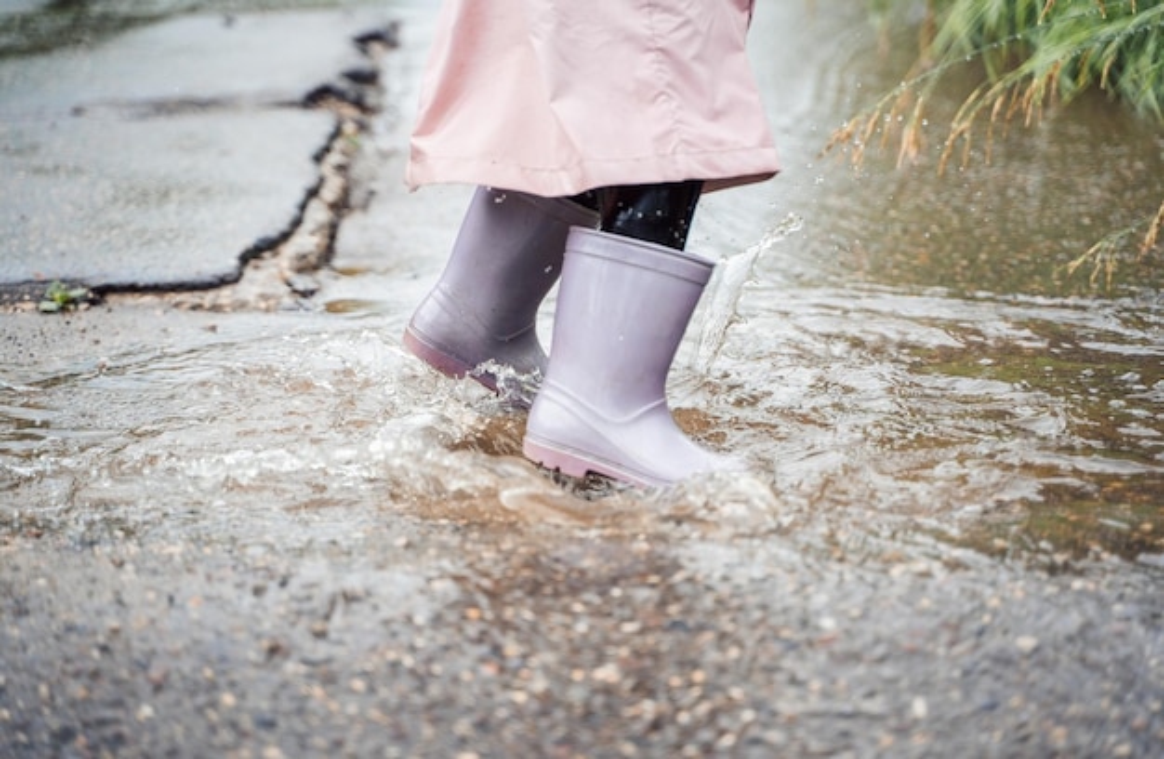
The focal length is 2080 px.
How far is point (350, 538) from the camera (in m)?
1.691
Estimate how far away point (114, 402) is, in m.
2.084
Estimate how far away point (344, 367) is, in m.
2.179
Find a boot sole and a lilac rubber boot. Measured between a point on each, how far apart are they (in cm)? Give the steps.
Boot sole: at (581, 464), depth ≈ 182.5 cm
Lilac rubber boot: at (618, 363), depth ≈ 181.9 cm
Offset in the image plane ≈ 9.4 cm
Depth offset = 182.5 − 181.9 = 0.6 cm
Straight-line distance = √(offset in the image plane² + depth offset²) = √(9.4² + 0.6²) = 9.4 cm
